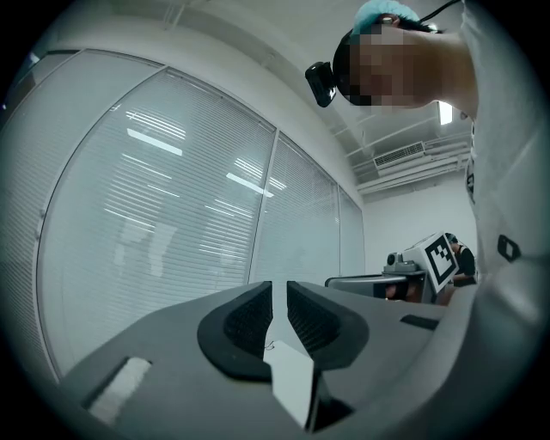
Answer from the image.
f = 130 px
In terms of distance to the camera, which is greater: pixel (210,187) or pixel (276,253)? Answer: Pixel (276,253).
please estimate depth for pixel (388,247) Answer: 1721 mm.
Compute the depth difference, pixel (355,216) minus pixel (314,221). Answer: 720 mm.
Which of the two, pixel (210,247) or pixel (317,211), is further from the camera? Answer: Pixel (317,211).
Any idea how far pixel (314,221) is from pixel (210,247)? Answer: 871 mm.
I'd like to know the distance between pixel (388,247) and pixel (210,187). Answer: 2566 mm.
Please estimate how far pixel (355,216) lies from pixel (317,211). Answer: 1091 mm.
